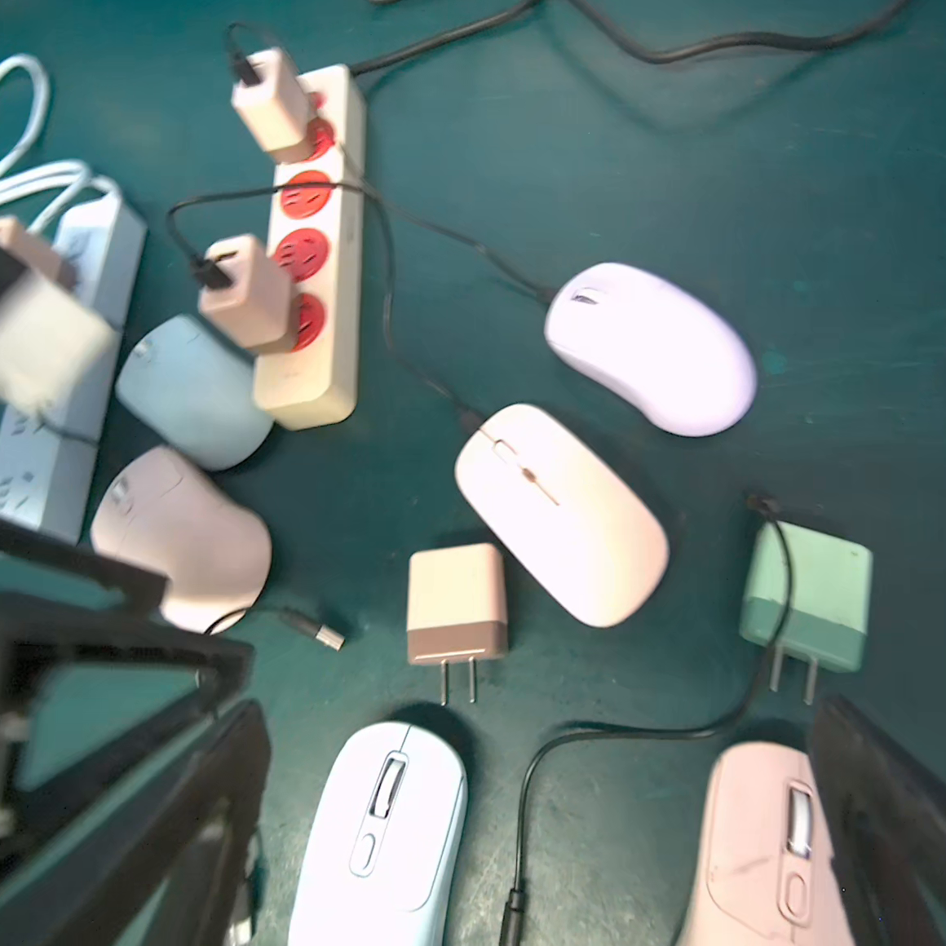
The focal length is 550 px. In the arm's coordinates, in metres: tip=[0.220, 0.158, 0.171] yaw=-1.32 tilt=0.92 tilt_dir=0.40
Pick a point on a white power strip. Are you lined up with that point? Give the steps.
White power strip: pixel (39, 468)
Going straight down, the gripper lands at: (595, 728)
Error right in the picture ≈ -0.311 m
Error up in the picture ≈ 0.121 m
Picture right, in the arm's axes = (cos(yaw), sin(yaw)) = (cos(-1.32), sin(-1.32)) = (0.248, -0.969)
Picture up, in the arm's axes = (-sin(yaw), cos(yaw)) = (0.969, 0.248)
Move = error right * picture right + error up * picture up = -0.311 * (0.248, -0.969) + 0.121 * (0.969, 0.248) = (0.040, 0.331) m
Goal = tip + move = (0.220, 0.158) + (0.040, 0.331) = (0.260, 0.489) m
Distance to move = sqrt(0.040^2 + 0.331^2) = 0.333 m
Lined up (within 0.02 m)? 0.333 >= 0.02, so no
